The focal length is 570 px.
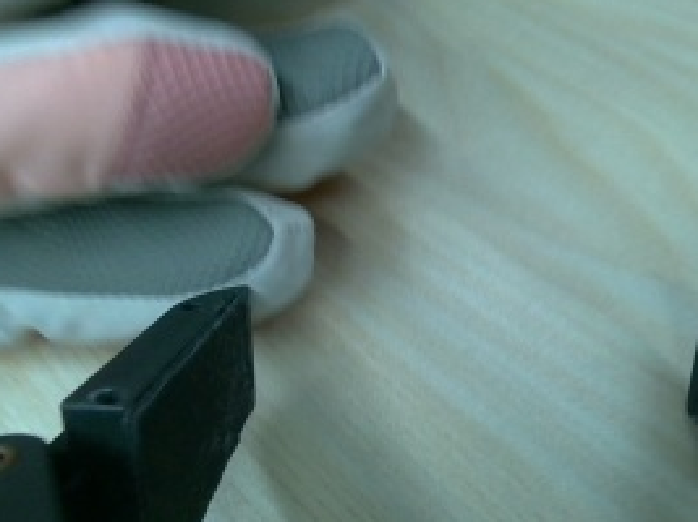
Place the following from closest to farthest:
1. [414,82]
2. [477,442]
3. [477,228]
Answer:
[477,442]
[477,228]
[414,82]

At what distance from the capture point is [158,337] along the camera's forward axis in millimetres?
74

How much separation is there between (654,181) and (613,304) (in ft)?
0.108

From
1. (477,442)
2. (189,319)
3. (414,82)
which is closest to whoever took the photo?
(189,319)

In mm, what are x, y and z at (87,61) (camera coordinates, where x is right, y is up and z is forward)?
(-36, 28, 84)

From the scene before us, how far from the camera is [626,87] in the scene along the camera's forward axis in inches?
5.28

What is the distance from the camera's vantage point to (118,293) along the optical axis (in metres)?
0.106

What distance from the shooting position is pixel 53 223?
11.2 cm

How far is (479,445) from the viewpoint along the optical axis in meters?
0.099

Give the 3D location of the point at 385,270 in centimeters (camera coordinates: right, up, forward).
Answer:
(0.8, -0.2, 11.9)

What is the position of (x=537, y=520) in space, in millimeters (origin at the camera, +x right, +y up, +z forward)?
(32, -44, 92)

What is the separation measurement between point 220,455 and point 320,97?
2.52 inches

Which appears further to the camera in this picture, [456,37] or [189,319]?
[456,37]

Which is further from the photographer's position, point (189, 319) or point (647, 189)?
point (647, 189)

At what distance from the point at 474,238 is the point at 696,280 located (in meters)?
0.046

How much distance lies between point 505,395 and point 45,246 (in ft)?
0.292

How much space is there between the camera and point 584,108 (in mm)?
133

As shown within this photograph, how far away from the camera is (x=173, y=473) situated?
0.223ft

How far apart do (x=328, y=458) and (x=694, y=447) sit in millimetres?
65

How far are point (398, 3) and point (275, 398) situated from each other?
0.113 m

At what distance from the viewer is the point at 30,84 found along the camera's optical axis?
84 millimetres

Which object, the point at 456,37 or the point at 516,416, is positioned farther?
the point at 456,37

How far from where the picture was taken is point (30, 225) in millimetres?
113
